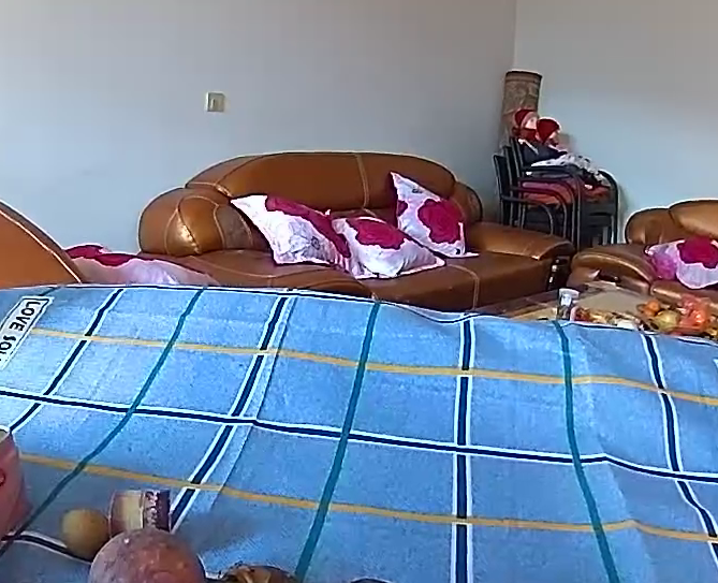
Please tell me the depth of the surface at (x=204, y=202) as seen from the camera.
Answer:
2.627 m
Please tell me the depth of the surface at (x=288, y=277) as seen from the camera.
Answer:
2.266 m
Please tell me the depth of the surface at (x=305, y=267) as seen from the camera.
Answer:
2.368 m
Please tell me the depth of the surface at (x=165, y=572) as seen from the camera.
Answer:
0.234 m
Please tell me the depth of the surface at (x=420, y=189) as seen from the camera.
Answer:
3.414 m
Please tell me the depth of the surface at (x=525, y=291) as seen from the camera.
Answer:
3.250 m
